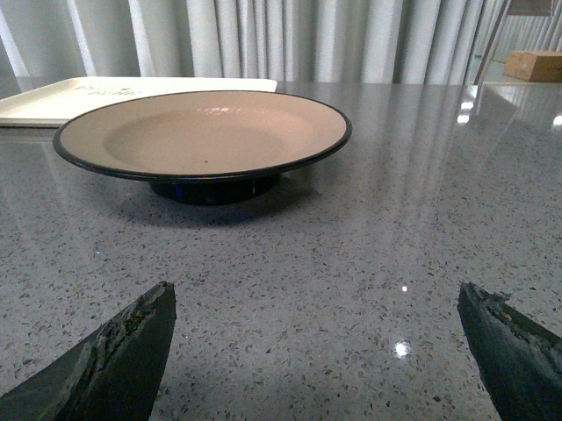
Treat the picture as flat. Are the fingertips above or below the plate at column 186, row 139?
below

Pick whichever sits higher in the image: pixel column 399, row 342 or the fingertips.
the fingertips

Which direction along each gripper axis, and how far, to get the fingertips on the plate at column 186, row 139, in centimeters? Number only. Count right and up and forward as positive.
(-10, -3, 24)

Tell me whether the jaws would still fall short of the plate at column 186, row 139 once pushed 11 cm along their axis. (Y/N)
Y

